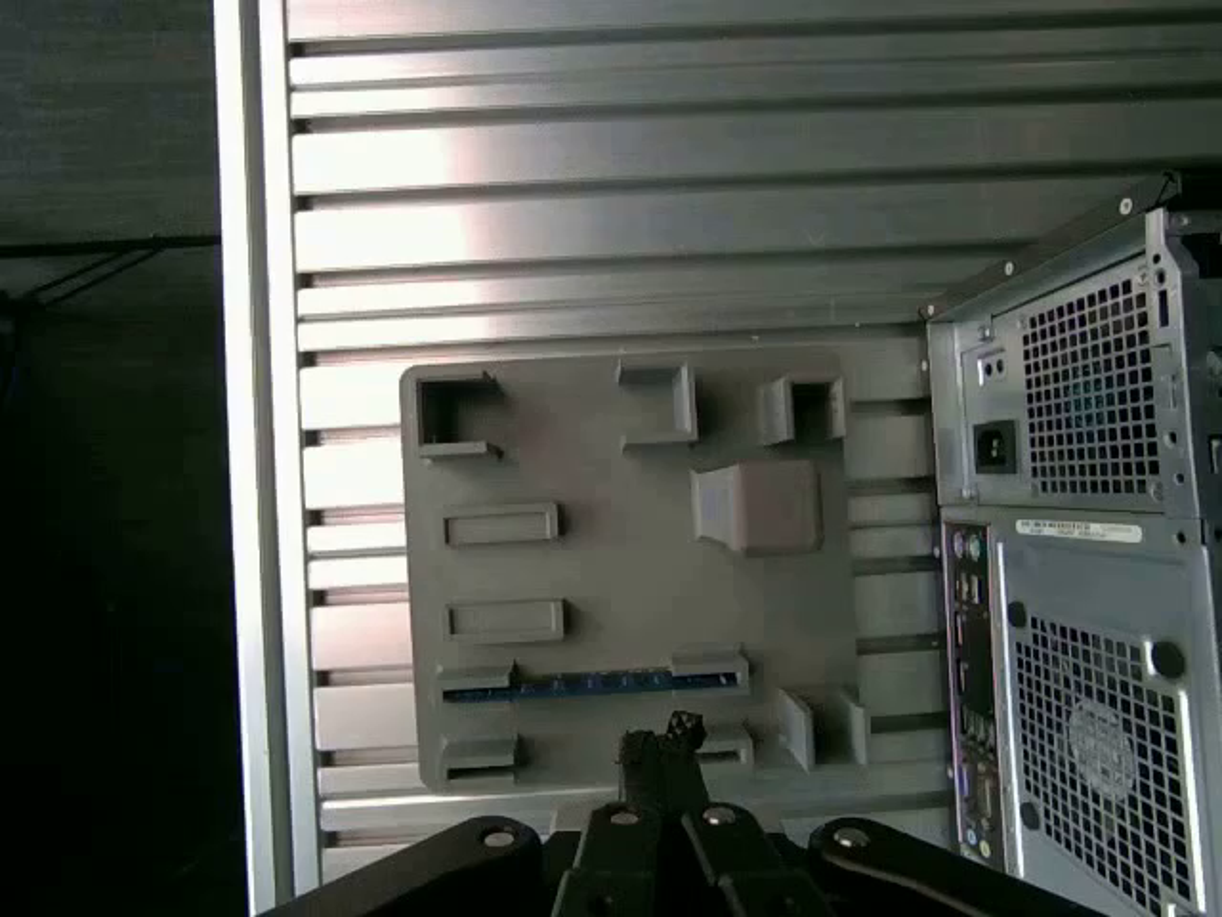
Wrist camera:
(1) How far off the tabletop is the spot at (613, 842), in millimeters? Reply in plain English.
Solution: It's 266 mm up.
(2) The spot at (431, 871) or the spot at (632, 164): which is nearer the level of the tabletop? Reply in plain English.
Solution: The spot at (632, 164) is lower.
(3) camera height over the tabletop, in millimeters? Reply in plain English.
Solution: The camera is at 376 mm.
